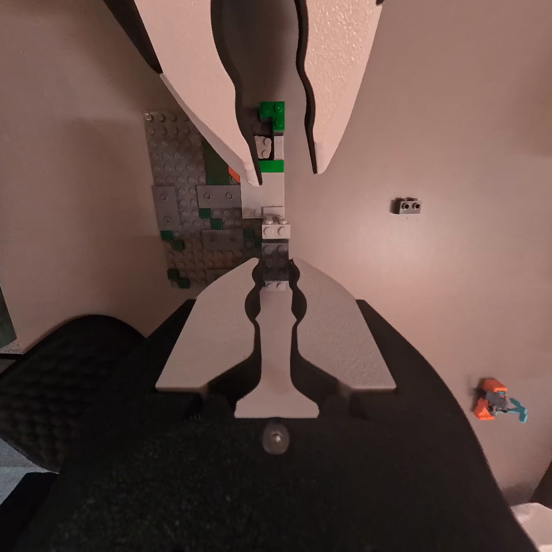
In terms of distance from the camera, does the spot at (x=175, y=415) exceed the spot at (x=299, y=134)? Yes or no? No.
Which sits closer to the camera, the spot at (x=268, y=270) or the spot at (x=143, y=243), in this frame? The spot at (x=268, y=270).
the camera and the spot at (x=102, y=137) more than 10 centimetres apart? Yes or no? Yes.
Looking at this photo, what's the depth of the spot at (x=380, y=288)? 20.4 centimetres.
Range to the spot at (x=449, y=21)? 14.9 centimetres.
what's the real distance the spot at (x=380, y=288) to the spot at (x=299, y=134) 14.0 centimetres.
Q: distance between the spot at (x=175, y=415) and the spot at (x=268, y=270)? 9.4 centimetres.
